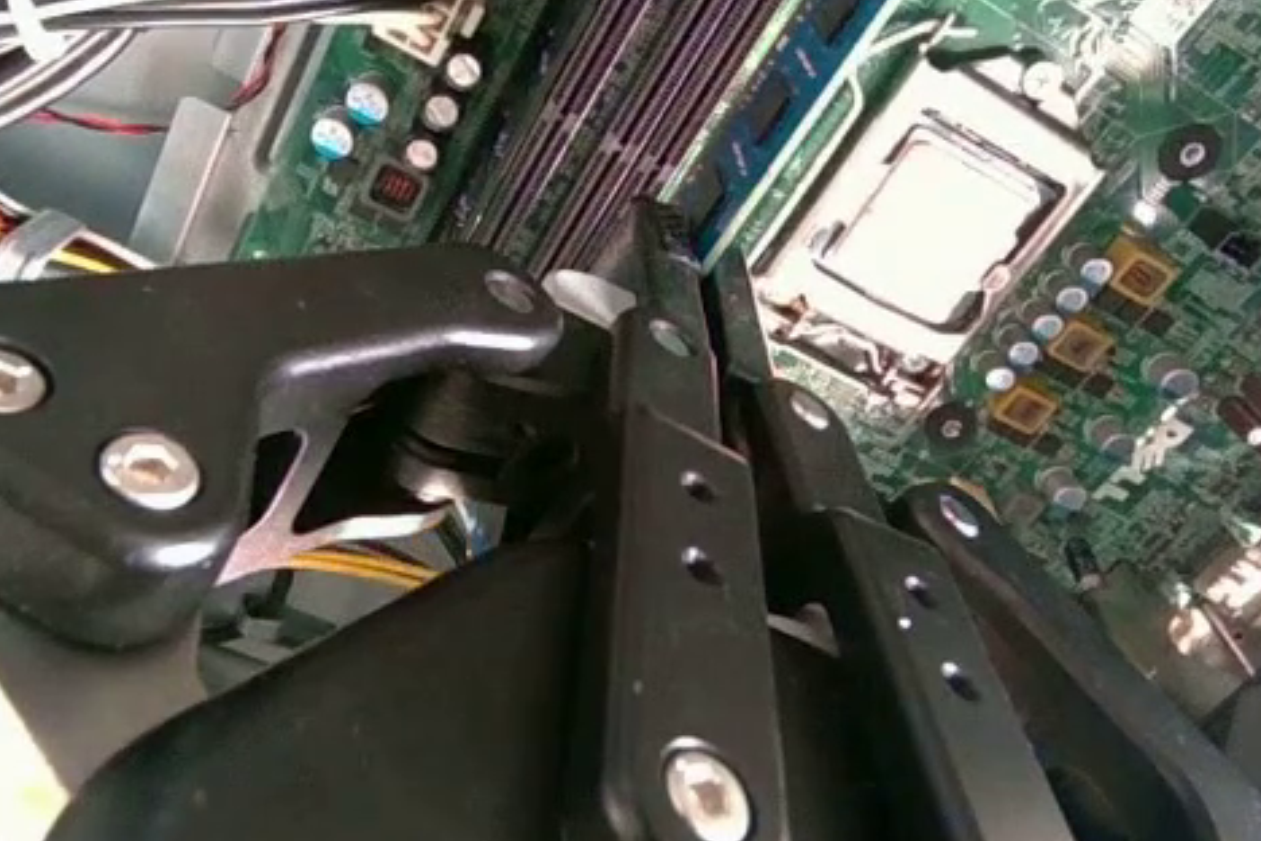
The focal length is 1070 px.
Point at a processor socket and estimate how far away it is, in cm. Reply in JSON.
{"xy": [963, 179], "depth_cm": 20.4}
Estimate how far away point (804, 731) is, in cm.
8.3
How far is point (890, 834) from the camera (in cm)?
7.7
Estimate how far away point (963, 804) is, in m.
0.072
